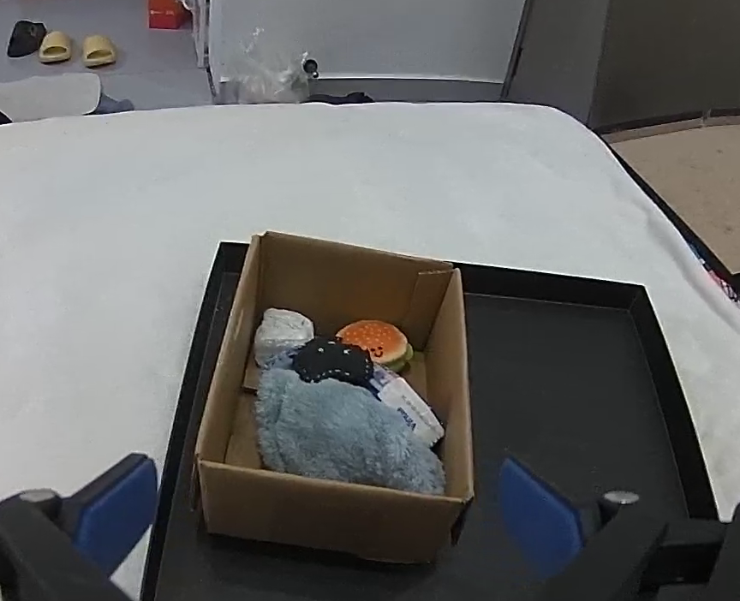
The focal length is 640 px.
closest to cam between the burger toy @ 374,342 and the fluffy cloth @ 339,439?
The fluffy cloth
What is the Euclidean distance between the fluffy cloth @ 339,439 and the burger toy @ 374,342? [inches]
4.5 inches
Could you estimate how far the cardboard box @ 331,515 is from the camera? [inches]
12.9 inches
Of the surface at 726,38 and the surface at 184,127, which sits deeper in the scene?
The surface at 726,38
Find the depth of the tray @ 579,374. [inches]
21.0 inches
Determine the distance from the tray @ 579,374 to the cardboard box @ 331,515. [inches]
11.6 inches
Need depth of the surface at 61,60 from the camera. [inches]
70.3 inches
